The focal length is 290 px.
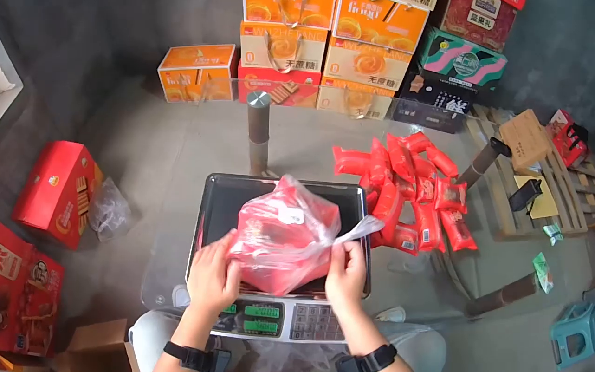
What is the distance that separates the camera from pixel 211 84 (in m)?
1.404

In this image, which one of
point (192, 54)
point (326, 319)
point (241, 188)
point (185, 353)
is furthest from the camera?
point (192, 54)

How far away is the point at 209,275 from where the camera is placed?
0.428m

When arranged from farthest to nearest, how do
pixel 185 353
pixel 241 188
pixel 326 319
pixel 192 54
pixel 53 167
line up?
pixel 192 54 → pixel 53 167 → pixel 241 188 → pixel 326 319 → pixel 185 353

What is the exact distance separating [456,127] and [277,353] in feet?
5.725

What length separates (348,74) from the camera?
135.0cm

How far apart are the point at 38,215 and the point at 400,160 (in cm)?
125.1

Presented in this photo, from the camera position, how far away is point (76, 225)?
94.0 cm

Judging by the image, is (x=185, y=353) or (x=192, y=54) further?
(x=192, y=54)

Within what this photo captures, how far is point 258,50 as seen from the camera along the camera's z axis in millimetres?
1243

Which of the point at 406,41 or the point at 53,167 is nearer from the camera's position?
the point at 53,167

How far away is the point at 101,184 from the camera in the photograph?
1.054 meters

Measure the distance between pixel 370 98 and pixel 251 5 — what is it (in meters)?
0.772

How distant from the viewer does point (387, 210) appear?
0.609 m

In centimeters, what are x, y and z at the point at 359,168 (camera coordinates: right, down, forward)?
(16.2, -4.6, 73.4)

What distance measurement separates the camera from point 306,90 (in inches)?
56.85

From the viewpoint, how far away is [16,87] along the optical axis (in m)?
0.742

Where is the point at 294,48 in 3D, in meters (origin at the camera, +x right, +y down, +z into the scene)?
(0.001, -0.643, 1.232)

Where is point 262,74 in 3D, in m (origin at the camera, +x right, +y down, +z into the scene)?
(-0.163, -0.563, 1.353)

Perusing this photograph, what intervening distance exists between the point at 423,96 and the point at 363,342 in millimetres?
1395

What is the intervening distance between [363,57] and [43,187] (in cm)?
153.2

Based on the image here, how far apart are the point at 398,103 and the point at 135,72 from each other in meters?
1.620
